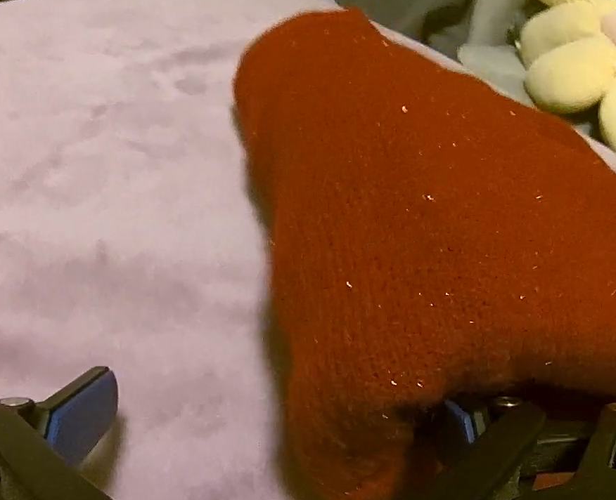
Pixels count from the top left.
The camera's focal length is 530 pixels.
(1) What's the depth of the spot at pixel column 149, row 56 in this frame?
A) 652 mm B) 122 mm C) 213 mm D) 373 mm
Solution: D) 373 mm
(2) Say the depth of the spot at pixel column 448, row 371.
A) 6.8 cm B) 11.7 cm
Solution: B) 11.7 cm
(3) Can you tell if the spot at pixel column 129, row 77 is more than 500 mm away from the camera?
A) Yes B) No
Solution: B) No
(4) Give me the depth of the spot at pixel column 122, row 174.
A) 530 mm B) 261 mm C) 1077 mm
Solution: B) 261 mm
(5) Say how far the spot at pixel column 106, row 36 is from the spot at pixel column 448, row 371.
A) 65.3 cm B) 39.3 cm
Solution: B) 39.3 cm
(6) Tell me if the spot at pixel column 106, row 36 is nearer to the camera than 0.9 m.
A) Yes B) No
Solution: A) Yes
